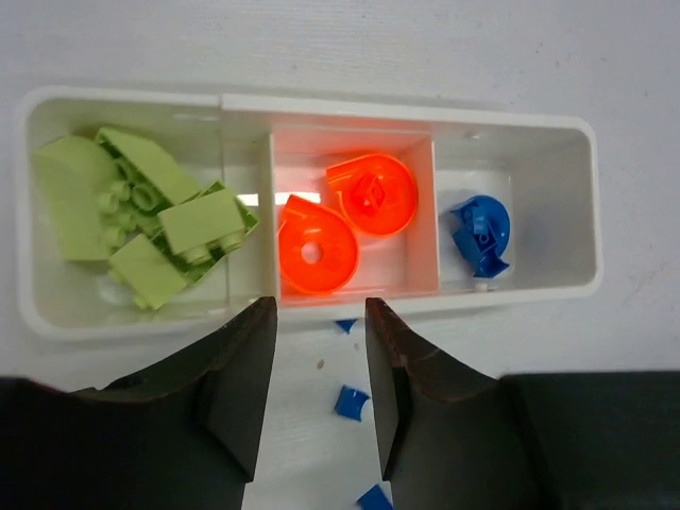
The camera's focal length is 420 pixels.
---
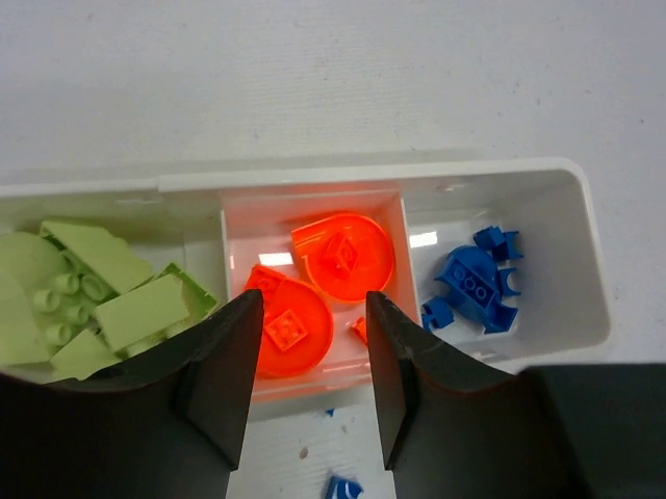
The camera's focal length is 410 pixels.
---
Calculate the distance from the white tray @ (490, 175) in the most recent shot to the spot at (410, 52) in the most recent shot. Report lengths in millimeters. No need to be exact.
Estimated: 123 millimeters.
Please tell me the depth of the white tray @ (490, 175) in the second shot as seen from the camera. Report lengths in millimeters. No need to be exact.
The depth is 193 millimeters.
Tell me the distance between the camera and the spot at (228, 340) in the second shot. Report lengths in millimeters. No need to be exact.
It's roughly 99 millimeters from the lens.
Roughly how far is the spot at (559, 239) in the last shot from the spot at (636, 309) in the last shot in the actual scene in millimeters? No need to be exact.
roughly 109 millimeters
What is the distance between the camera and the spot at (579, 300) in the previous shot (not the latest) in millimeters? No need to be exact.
I'd estimate 302 millimeters.
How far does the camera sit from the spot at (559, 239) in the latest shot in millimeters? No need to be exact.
Roughly 213 millimeters.
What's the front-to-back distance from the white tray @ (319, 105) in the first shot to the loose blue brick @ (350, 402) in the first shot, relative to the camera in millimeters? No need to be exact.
Depth difference is 58 millimeters.
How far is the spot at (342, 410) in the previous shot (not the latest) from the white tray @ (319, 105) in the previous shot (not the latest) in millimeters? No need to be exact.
The distance is about 169 millimeters.
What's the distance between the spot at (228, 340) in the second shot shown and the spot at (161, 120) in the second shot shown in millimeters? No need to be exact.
Approximately 176 millimeters.
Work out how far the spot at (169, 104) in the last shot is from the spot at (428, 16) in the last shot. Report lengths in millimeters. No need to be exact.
The distance is about 180 millimeters.
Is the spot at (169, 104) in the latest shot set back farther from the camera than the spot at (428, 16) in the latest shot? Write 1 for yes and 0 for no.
0
